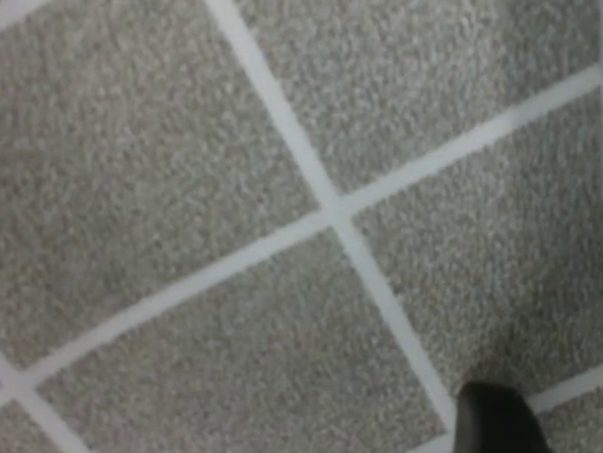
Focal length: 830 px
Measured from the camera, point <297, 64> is 98 millimetres away.
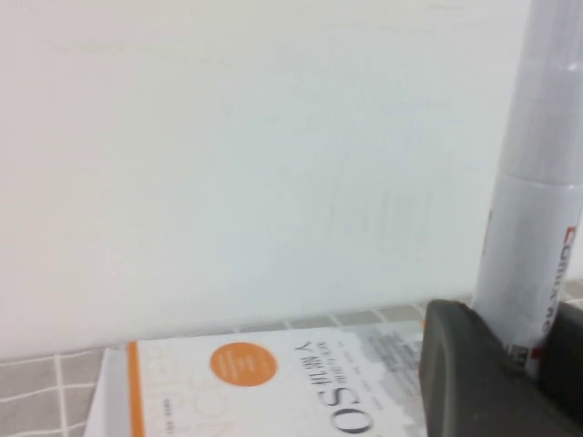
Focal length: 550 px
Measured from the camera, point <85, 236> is 415 millimetres away.
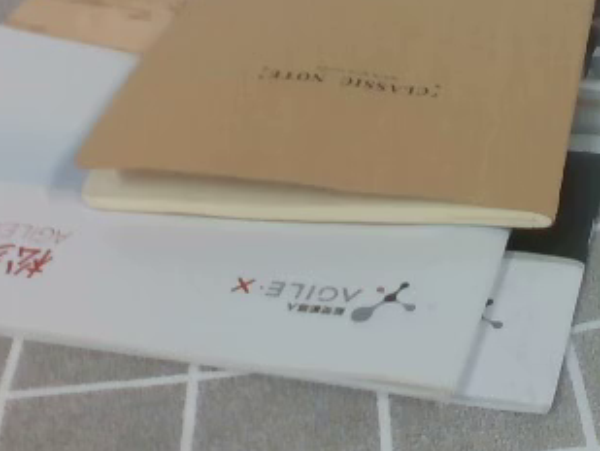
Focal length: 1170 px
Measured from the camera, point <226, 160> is 349 millimetres away.
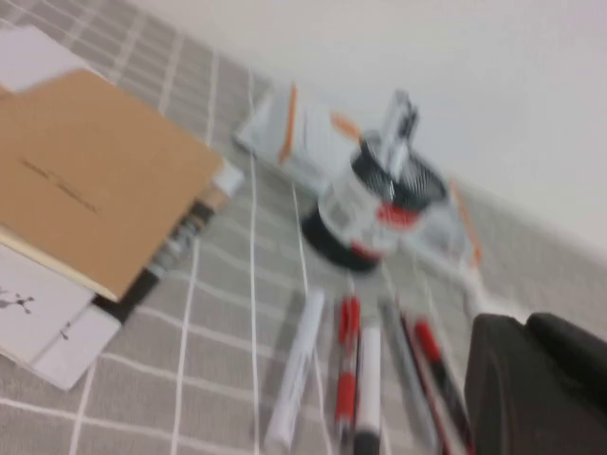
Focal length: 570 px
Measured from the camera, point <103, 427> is 280 millimetres away.
